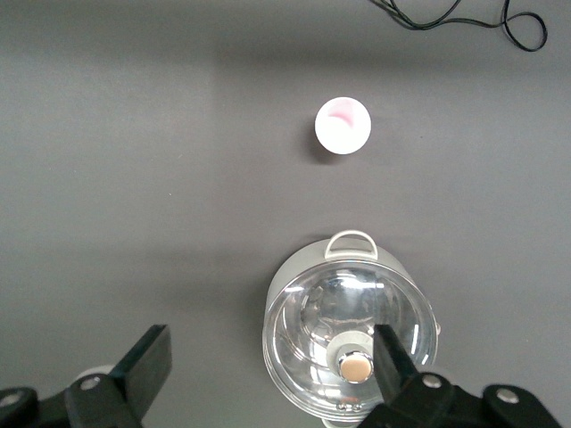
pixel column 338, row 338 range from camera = 44.3 cm.
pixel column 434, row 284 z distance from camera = 59.4 cm.
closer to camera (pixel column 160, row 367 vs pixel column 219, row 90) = Pixel column 160, row 367.
